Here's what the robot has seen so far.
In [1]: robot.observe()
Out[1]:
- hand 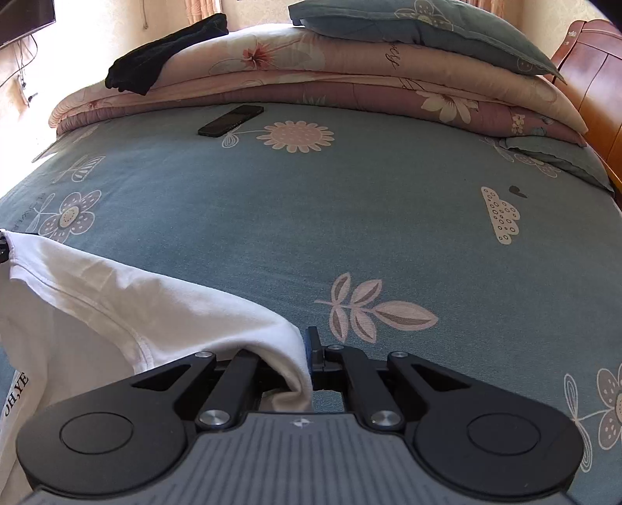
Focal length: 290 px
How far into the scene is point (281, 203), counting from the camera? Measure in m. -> 0.394m
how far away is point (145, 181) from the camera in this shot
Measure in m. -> 0.460m
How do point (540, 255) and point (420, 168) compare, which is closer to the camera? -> point (540, 255)
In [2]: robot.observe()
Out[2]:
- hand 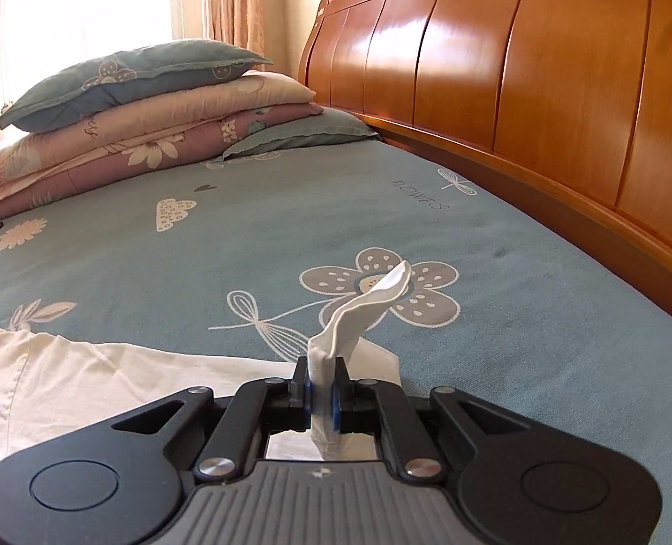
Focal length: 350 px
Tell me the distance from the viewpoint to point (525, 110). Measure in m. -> 0.451m
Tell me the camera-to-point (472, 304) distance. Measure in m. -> 0.292m
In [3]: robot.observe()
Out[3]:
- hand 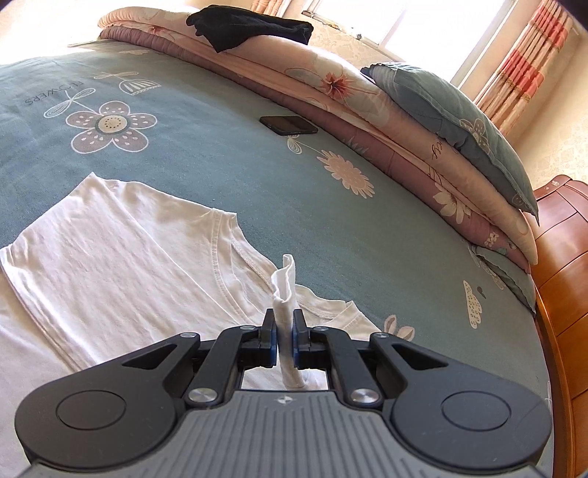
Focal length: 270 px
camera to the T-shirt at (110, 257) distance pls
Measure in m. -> 0.203m
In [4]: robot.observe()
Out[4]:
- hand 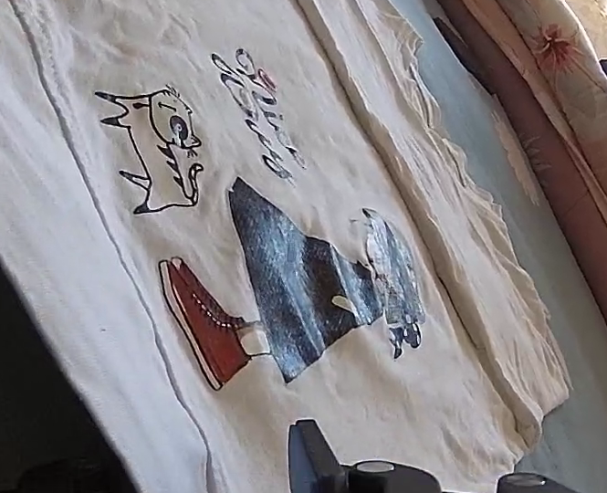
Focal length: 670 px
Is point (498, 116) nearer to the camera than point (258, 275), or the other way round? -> point (258, 275)
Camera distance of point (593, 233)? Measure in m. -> 1.058m
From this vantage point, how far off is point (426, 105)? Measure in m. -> 0.585m
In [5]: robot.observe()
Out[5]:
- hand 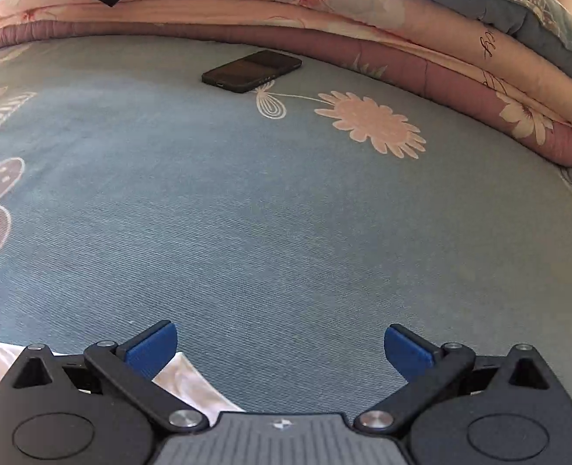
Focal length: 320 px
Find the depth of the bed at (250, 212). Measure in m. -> 0.244m
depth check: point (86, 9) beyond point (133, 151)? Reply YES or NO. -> YES
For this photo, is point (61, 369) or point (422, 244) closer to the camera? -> point (61, 369)
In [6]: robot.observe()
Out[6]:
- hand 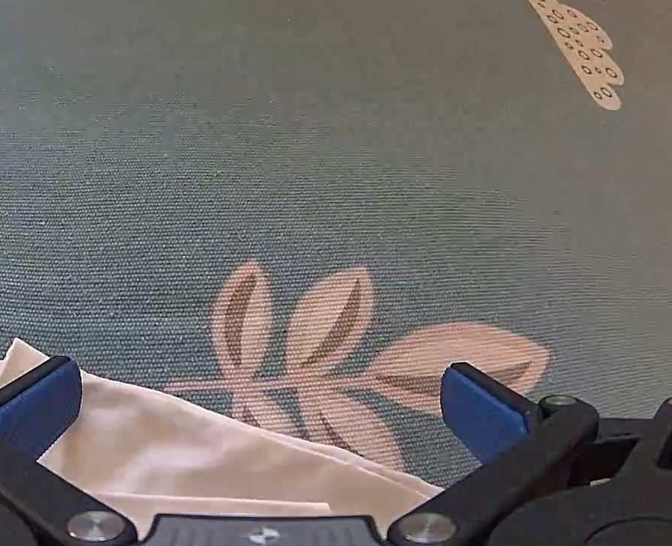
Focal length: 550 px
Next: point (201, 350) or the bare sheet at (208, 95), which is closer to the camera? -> point (201, 350)
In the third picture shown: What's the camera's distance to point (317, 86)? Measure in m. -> 0.671m
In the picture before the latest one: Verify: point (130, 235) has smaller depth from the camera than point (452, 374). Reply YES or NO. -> NO
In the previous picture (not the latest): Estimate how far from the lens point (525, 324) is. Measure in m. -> 0.220m
